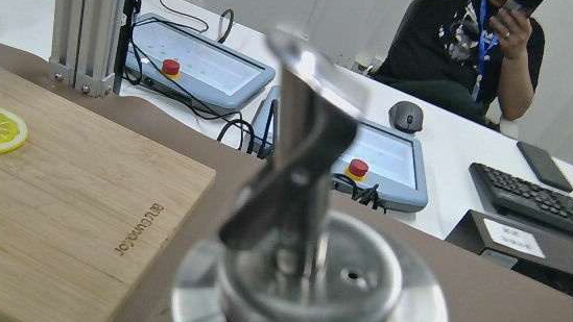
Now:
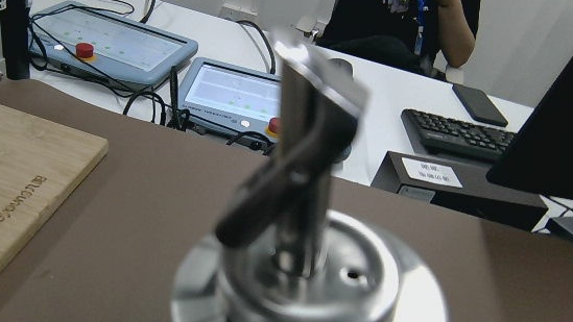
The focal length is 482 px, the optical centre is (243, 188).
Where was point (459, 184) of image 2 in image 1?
[542, 255]
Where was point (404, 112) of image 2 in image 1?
[473, 165]
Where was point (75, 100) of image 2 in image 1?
[179, 124]
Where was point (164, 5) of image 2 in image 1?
[237, 27]
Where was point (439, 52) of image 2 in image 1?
[494, 103]
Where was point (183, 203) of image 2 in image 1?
hidden
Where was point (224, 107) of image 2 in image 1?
hidden
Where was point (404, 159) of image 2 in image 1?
[486, 221]
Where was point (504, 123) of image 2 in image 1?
[570, 189]
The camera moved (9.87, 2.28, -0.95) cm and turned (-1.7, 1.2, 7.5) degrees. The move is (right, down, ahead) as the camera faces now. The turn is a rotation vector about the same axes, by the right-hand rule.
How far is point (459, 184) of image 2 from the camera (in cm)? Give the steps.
In image 1: (542, 255)
Lens distortion: small
With the camera's turn undone = (542, 255) rotated by (1.7, -1.2, -7.5) degrees = (533, 201)
Shift in x = 533 - 459 = 74 px
Pixels from centre = 533 - 243 = 290 px
Depth = (focal length × move right - pixels from centre × move ahead) / shift = (482 × 9.87 - 290 × (-0.95)) / 74 = (4757.34 - (-275.5)) / 74 = 5032.84 / 74 = 68.0 cm
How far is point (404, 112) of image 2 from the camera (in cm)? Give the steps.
In image 1: (473, 165)
Lens distortion: small
With the camera's turn undone = (473, 165) rotated by (1.7, -1.2, -7.5) degrees = (456, 122)
Shift in x = 456 - 404 = 52 px
Pixels from centre = 456 - 243 = 213 px
Depth = (focal length × move right - pixels from centre × move ahead) / shift = (482 × 9.87 - 213 × (-0.95)) / 52 = (4757.34 - (-202.35)) / 52 = 4959.69 / 52 = 95.4 cm
